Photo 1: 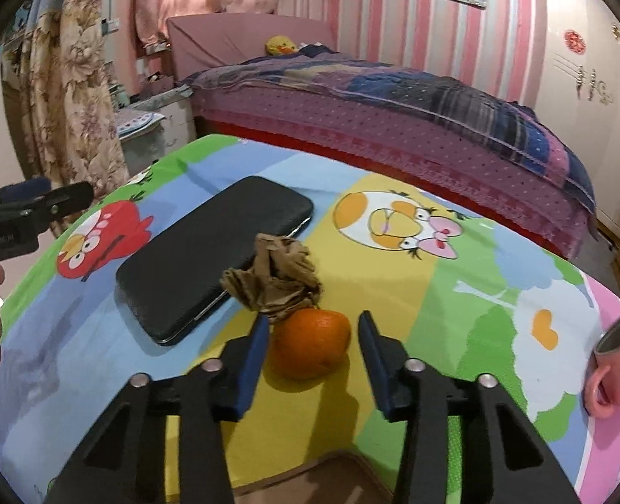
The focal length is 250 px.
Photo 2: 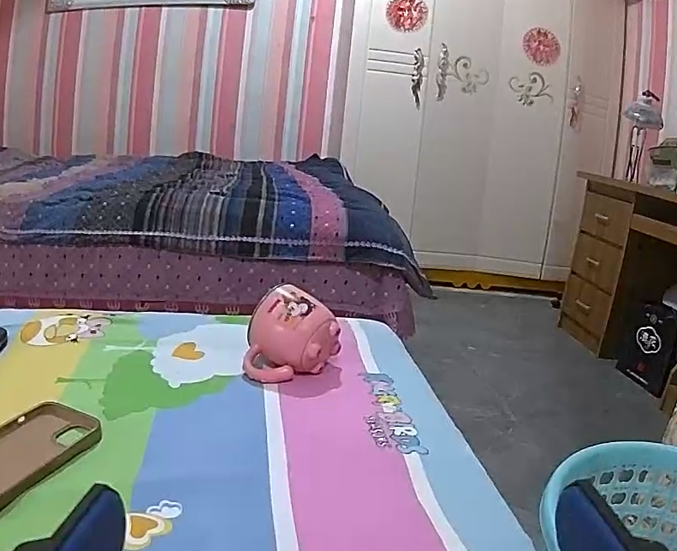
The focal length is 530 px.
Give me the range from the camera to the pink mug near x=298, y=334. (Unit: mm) 496 millimeters
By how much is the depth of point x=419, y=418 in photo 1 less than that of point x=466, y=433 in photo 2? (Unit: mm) 1304 millimeters
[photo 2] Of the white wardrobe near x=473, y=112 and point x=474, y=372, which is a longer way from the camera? the white wardrobe near x=473, y=112
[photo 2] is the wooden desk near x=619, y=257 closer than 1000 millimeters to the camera no
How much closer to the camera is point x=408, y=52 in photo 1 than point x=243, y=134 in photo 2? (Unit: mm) 1197 millimeters
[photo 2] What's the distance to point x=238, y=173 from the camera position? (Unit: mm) 1905 millimeters
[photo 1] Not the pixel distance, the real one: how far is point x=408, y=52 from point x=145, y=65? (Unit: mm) 2403 millimeters
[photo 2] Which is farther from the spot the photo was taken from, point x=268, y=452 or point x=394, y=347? point x=394, y=347
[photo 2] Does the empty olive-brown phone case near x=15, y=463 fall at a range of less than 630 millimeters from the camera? yes
